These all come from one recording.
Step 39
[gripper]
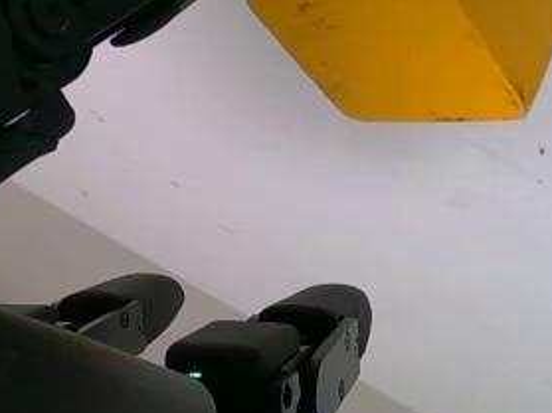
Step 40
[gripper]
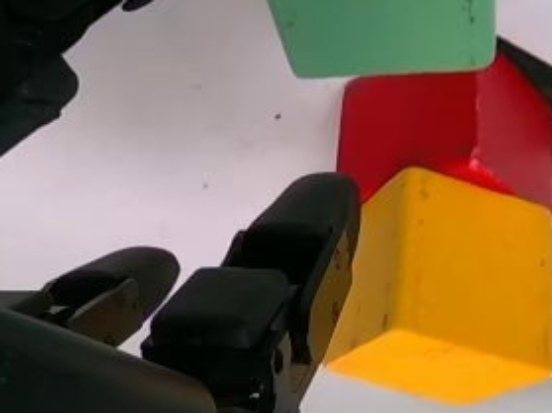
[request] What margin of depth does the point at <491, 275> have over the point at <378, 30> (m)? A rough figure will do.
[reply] 0.04
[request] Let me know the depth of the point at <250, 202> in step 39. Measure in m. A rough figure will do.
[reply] 0.43
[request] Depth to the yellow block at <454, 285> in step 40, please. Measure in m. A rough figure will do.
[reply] 0.21
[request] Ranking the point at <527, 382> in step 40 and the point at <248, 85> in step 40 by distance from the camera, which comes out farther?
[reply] point at <248, 85> in step 40
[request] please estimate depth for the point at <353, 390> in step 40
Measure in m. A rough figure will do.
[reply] 0.57
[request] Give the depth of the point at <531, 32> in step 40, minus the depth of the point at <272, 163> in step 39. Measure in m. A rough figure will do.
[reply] -0.14
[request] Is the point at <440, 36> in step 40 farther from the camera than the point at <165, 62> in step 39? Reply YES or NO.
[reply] NO
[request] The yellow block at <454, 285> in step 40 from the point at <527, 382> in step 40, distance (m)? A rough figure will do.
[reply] 0.03
